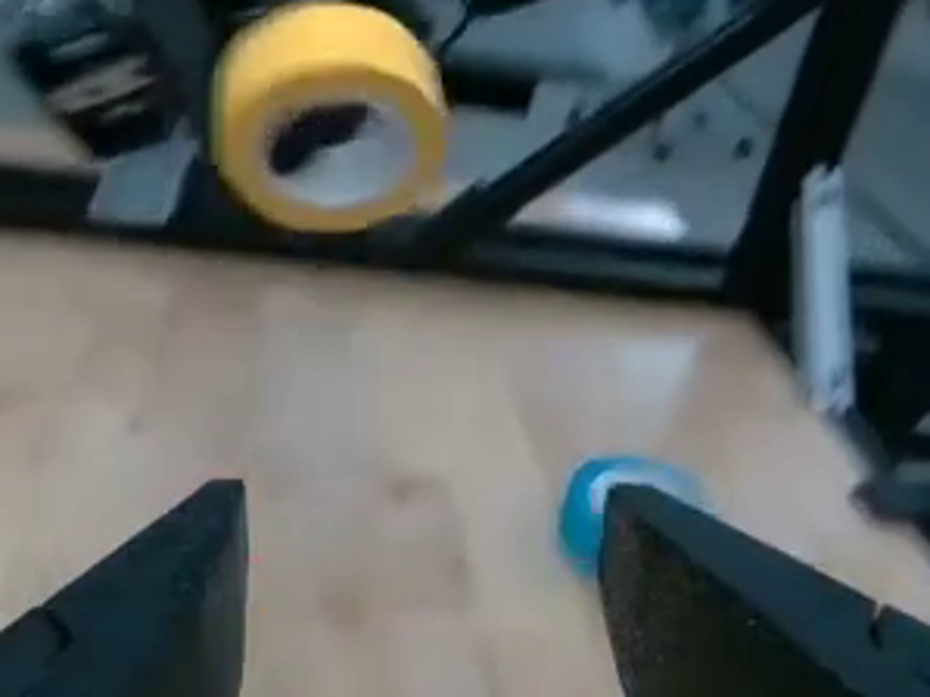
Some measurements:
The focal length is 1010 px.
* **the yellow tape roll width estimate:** 6 cm
